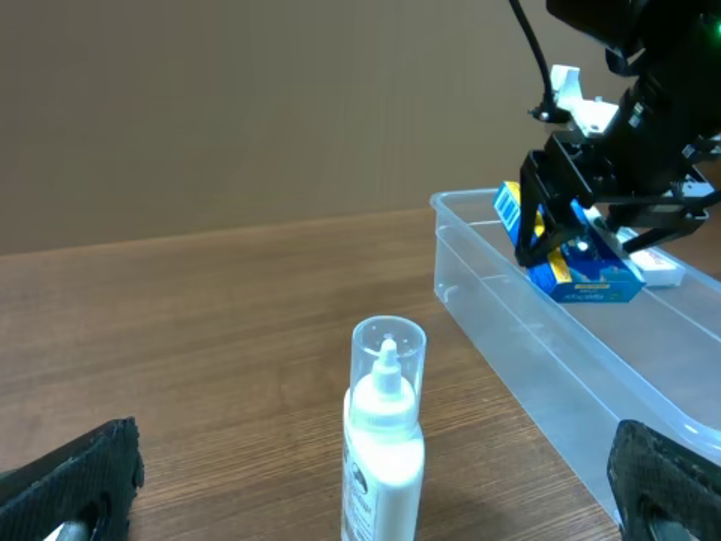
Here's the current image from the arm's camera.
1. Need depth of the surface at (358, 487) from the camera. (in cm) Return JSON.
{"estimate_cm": 19.9}
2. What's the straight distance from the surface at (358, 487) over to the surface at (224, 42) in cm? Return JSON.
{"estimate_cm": 47.1}
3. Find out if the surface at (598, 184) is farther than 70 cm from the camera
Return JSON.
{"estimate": false}
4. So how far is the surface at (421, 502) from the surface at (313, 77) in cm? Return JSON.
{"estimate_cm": 45.6}
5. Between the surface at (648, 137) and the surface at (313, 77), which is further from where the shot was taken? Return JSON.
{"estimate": "surface at (313, 77)"}
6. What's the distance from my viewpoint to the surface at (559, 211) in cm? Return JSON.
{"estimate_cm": 31.8}
